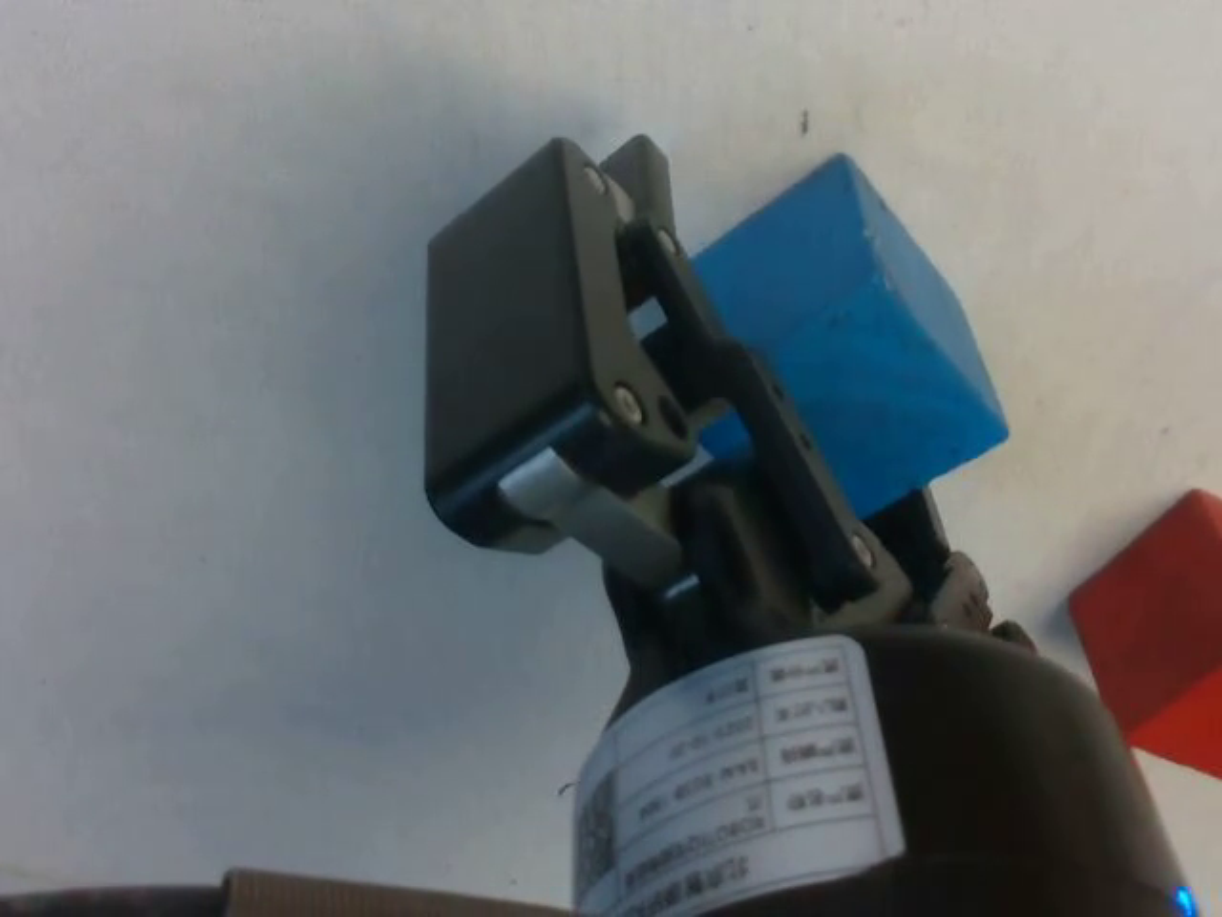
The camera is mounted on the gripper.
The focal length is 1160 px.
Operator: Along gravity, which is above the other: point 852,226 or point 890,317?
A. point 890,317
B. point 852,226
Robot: A
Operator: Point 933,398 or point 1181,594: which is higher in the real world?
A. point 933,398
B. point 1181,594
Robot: A
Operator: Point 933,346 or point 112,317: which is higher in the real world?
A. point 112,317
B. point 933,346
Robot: B
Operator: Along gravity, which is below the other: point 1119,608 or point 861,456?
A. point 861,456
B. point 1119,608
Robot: B
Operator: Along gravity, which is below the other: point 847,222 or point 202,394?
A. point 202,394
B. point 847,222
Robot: A
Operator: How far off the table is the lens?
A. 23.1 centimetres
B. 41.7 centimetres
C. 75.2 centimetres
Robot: A
